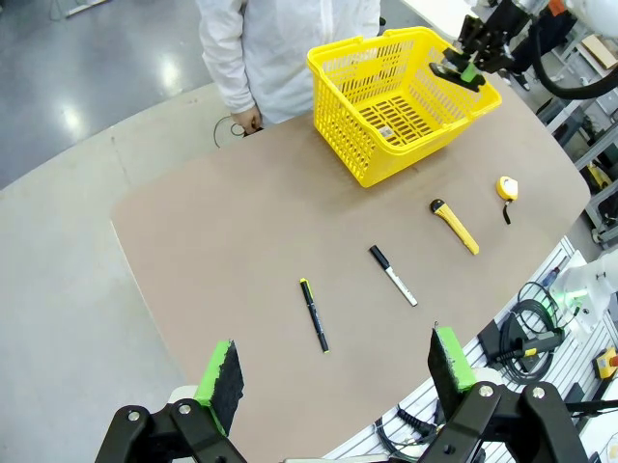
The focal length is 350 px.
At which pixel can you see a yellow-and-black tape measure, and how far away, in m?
(506,186), 0.738 m

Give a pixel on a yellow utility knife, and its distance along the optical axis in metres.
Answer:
(455, 227), 0.685 metres

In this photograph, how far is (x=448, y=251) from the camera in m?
0.673

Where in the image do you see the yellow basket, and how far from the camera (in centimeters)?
(386, 107), 78.8 centimeters

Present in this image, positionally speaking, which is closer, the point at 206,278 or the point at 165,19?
the point at 206,278

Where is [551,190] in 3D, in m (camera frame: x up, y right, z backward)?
(0.123, 0.682, -0.800)

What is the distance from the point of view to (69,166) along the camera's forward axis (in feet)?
5.064

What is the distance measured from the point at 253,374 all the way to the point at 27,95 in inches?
97.71

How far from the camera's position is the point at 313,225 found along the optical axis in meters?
0.649

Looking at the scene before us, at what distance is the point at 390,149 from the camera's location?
0.506 m

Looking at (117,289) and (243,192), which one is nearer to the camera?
(243,192)

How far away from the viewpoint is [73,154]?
1.576 meters

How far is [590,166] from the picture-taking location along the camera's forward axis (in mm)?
1894

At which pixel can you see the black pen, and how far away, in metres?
[313,314], 0.583 metres

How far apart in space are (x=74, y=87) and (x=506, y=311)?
2.534 metres

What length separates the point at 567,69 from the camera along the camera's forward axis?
280.1 centimetres

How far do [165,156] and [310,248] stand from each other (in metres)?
1.323

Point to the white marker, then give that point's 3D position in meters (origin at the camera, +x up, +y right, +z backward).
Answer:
(392, 274), at (-0.073, 0.158, -0.629)

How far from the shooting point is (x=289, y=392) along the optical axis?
0.533m

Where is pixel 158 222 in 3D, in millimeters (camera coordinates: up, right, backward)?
(23, -274, -607)

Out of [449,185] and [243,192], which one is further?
[449,185]

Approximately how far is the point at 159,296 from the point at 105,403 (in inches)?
40.87
